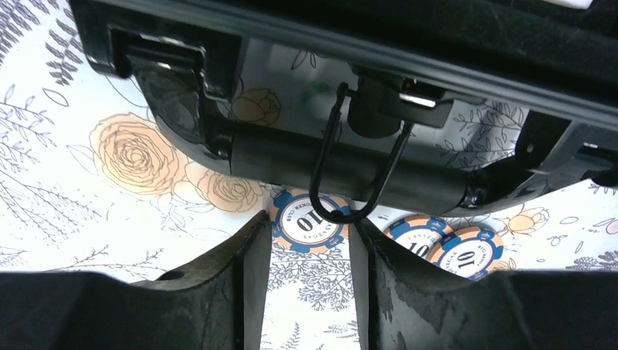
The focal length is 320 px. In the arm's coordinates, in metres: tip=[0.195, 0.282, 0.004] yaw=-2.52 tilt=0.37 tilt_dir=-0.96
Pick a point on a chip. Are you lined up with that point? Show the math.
Chip: pixel (305, 233)
Where the gripper would land: (310, 216)
Offset right in the image ≈ -0.002 m
Offset up in the image ≈ -0.010 m
Image right, in the arm's axes = (cos(yaw), sin(yaw)) = (cos(-2.52), sin(-2.52)) = (-0.813, -0.582)
Image up, in the arm's axes = (-sin(yaw), cos(yaw)) = (0.582, -0.813)
Move = offset right * image right + offset up * image up = -0.002 * (-0.813, -0.582) + (-0.010) * (0.582, -0.813) = (-0.004, 0.009) m
Target = tip + move = (0.195, 0.282) + (-0.004, 0.009) = (0.191, 0.291) m
Length of the move = sqrt((-0.004)^2 + 0.009^2) = 0.010 m
Lined up (within 0.02 m)? 0.010 < 0.02, so yes
